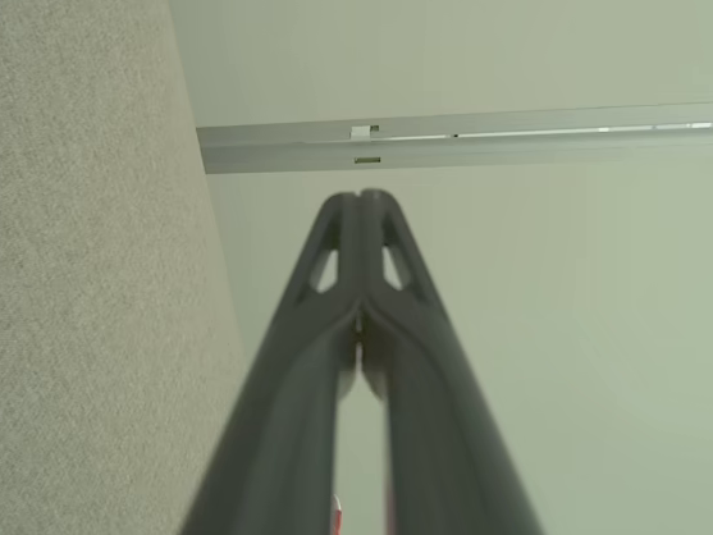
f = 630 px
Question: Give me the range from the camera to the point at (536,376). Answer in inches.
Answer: Approx. 34.5 in

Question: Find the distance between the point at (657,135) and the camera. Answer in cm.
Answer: Approx. 69.4 cm

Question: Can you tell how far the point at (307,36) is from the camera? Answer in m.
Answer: Approx. 0.633 m

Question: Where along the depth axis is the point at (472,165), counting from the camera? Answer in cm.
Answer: Approx. 73.3 cm

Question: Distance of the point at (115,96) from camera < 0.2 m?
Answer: No

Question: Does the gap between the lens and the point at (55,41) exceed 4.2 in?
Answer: Yes

